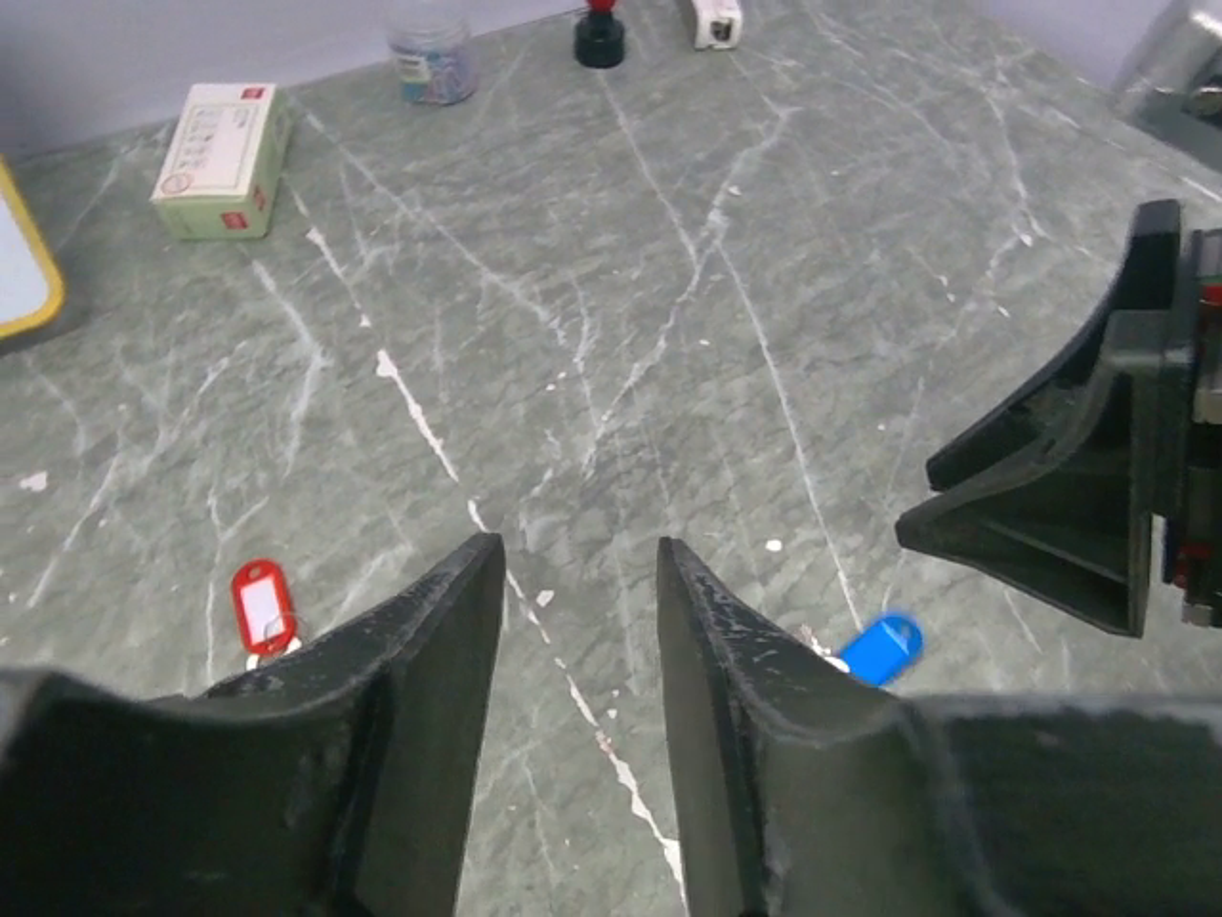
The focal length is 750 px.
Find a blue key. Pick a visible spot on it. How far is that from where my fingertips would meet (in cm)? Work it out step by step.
Where the fingertips would meet: at (615, 558), depth ≈ 14.9 cm
Blue key: at (888, 644), depth ≈ 33.1 cm
Forward = object depth - fingertip depth = 33.1 - 14.9 = 18.2 cm
Right of the fingertips ≈ 12.3 cm
Down from the fingertips ≈ 6.2 cm
Distance = √(forward² + right² + down²) = √(18.2² + 12.3² + 6.2²) = 22.8 cm
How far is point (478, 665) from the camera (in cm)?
12.1
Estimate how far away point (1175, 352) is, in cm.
16.6
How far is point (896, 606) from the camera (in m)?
0.345
